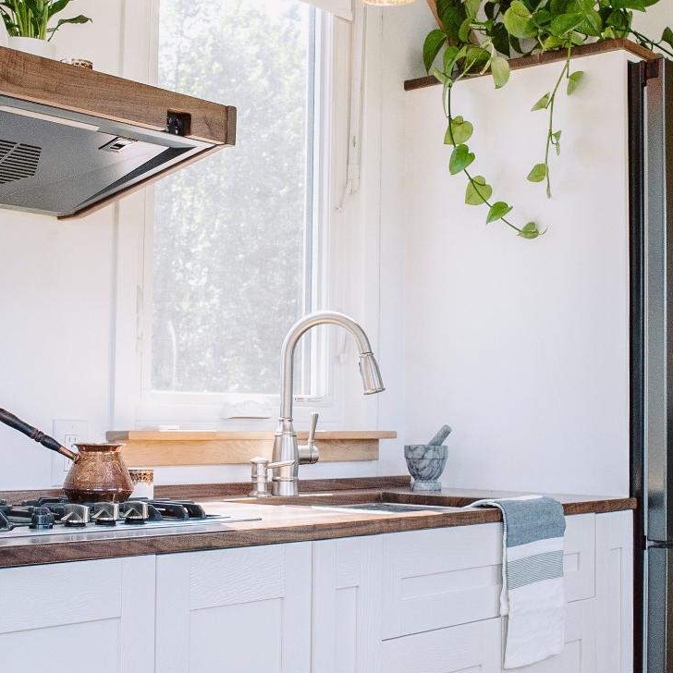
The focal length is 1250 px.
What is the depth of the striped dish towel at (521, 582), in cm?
247.3
